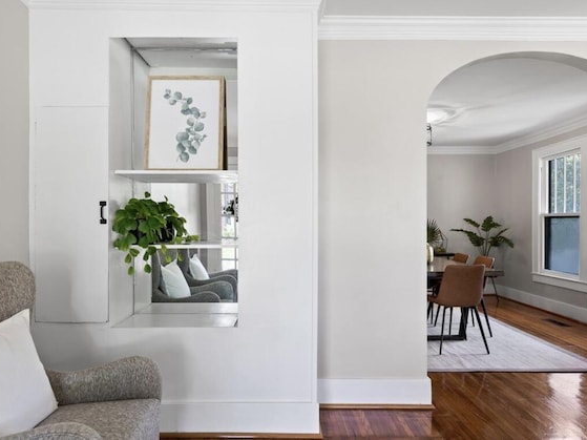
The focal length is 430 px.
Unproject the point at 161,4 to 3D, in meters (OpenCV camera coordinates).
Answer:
(-0.73, -1.19, 2.39)

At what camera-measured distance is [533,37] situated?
2822mm

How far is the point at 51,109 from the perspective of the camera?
93.1 inches

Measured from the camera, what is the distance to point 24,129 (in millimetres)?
2307

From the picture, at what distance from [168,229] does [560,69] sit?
347cm

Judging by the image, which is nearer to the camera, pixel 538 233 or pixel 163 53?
pixel 163 53

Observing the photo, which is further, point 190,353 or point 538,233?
point 538,233

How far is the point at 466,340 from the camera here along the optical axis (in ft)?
14.4

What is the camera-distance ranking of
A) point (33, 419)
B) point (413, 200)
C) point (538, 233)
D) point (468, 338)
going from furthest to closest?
point (538, 233) > point (468, 338) > point (413, 200) > point (33, 419)

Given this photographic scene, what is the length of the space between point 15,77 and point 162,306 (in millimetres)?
1512

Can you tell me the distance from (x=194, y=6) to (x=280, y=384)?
2.14m

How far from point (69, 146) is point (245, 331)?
4.59ft

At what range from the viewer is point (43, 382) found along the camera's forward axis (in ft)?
5.28

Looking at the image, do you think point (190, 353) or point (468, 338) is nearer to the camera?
point (190, 353)

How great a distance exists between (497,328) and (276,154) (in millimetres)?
3817

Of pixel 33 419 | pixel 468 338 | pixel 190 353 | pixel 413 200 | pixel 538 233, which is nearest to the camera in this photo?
pixel 33 419

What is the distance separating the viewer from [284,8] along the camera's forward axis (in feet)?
7.86

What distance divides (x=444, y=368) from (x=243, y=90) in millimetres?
2677

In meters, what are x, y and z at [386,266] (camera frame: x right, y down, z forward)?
(0.61, 0.30, 2.84)

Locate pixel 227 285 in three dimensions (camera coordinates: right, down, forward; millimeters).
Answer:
(-407, 400, 2666)

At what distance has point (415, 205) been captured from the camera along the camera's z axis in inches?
112

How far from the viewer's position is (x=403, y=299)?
2838mm

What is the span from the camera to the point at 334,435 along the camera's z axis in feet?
7.97
